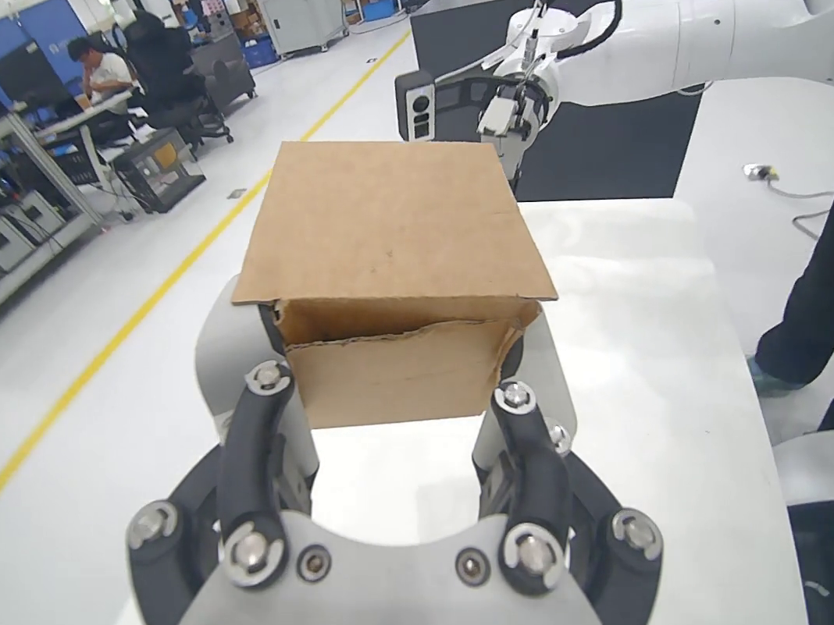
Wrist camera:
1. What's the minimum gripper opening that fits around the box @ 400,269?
Just about 85mm.
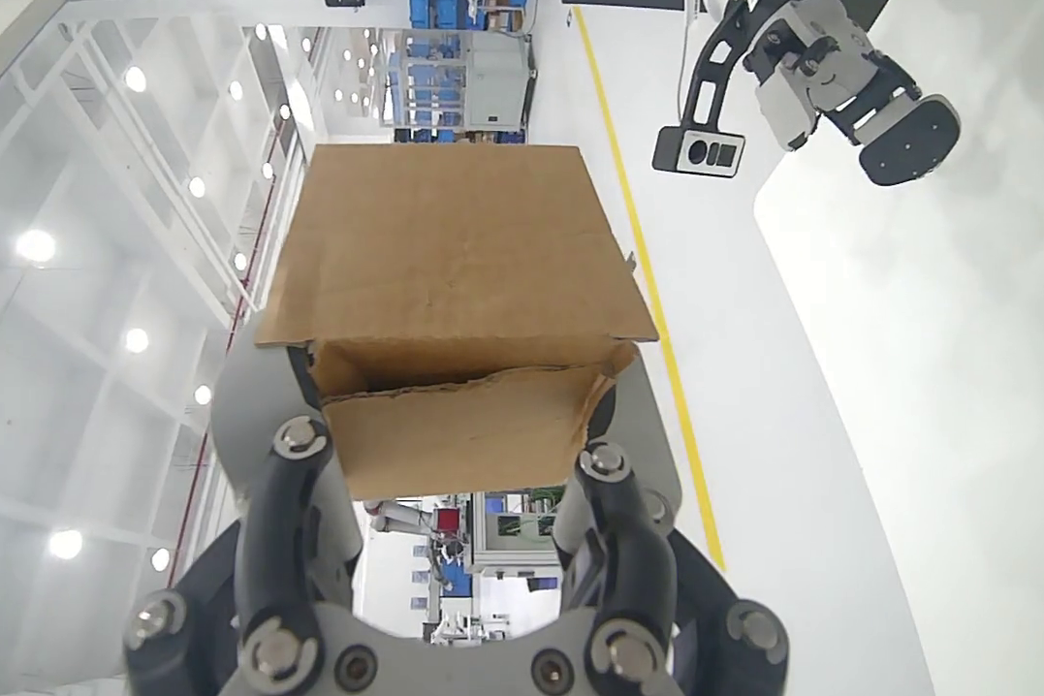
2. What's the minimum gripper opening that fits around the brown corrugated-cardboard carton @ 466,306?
Just about 84mm.
